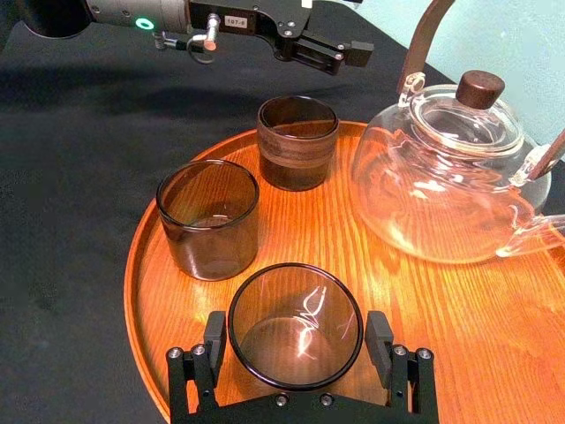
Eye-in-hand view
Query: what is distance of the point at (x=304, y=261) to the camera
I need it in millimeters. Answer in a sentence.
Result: The point at (x=304, y=261) is at a depth of 264 millimeters.
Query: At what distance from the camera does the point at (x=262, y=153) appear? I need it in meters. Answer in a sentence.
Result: The point at (x=262, y=153) lies at roughly 0.308 meters from the camera.
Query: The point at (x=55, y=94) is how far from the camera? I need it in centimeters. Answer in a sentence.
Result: The point at (x=55, y=94) lies at roughly 42.0 centimeters from the camera.
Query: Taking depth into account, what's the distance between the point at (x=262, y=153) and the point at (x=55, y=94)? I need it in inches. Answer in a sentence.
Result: The direct distance between the point at (x=262, y=153) and the point at (x=55, y=94) works out to 11.7 inches.
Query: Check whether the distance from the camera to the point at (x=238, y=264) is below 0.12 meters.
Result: nope
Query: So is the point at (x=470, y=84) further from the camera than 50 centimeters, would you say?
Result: nope
